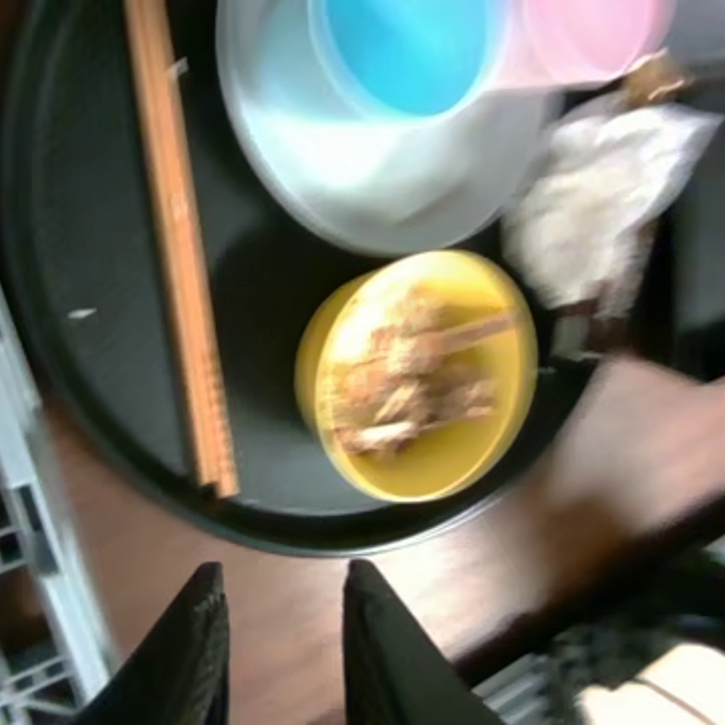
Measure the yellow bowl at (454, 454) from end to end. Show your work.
True span ≈ 12.2 cm
Endpoints: (310, 427), (531, 331)
Span in pixels = √((531 - 310)² + (427 - 331)²) = 241 px
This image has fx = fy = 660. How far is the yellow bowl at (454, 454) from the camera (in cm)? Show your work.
Depth = focal length × true span / span in pixels = 660 × 12.2 / 241 = 33.4 cm
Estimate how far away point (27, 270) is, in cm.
26.4
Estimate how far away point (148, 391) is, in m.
0.303
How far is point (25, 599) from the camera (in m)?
0.291
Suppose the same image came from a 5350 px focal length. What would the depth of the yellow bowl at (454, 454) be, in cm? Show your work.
Depth = focal length × true span / span in pixels = 5350 × 12.2 / 241 = 270.8 cm
